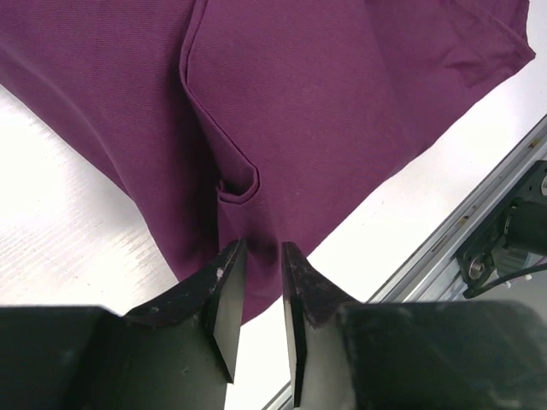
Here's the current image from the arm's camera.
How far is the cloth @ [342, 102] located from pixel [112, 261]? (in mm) I get 172 millimetres.
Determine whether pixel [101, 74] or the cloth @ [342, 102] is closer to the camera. Pixel [101, 74], by the look of it.
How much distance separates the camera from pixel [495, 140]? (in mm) The depth is 386 millimetres.
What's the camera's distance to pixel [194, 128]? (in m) I'd say 0.169 metres.
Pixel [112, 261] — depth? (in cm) The depth is 20.5 centimetres.
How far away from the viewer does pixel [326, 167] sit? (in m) It's about 0.204 metres away.
